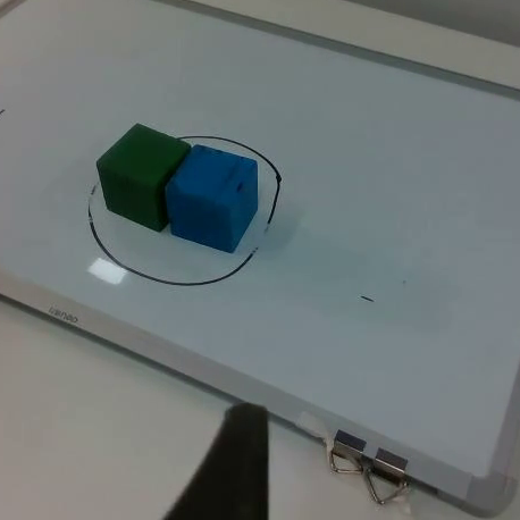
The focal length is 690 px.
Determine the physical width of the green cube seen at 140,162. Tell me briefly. Somewhere near 5.1 centimetres.
